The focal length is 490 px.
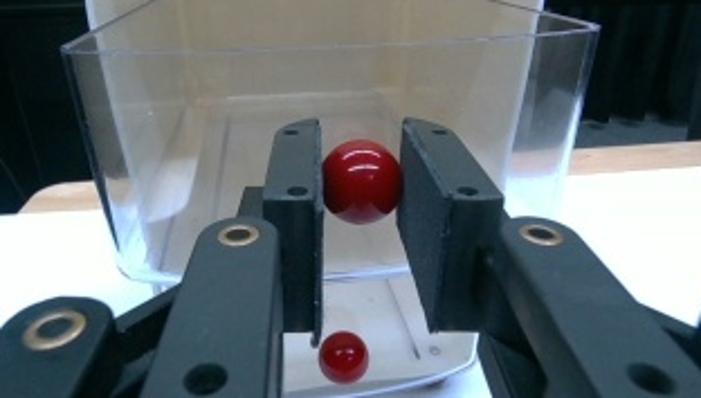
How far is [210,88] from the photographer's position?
0.088 m

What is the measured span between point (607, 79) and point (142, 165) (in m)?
2.778

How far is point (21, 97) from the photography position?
1153 mm

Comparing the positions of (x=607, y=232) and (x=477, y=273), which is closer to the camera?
(x=477, y=273)

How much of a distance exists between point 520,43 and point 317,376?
0.512ft

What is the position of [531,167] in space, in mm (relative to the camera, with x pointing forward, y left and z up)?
(118, -43, 8)

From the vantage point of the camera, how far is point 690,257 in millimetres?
316

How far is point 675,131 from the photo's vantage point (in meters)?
2.370

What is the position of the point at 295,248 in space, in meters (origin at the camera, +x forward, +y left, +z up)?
(0.076, 0.009, -0.008)

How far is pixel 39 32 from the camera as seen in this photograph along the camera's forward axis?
1.143 m

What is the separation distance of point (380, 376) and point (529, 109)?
0.137m

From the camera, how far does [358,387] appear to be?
0.204 m

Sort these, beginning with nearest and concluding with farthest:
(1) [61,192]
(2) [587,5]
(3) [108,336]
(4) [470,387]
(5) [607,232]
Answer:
(3) [108,336] → (4) [470,387] → (5) [607,232] → (1) [61,192] → (2) [587,5]

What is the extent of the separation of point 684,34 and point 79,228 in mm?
2778

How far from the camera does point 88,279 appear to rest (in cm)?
28.8

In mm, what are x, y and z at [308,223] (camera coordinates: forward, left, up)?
(73, 6, -4)

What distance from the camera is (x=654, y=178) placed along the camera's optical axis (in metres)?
0.416

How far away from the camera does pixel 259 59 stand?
0.085m

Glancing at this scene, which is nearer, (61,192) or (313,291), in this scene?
(313,291)

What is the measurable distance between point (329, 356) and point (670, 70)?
284.8 centimetres

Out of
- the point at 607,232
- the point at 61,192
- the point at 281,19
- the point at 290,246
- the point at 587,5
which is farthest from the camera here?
the point at 587,5

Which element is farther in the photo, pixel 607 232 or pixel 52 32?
pixel 52 32
